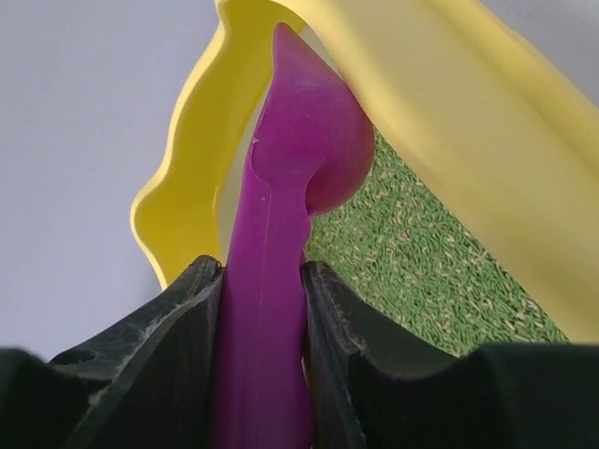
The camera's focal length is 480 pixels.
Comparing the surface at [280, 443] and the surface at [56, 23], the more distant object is the surface at [56, 23].
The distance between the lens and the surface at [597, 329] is 141 mm.
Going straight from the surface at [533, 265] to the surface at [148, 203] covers 263 mm.
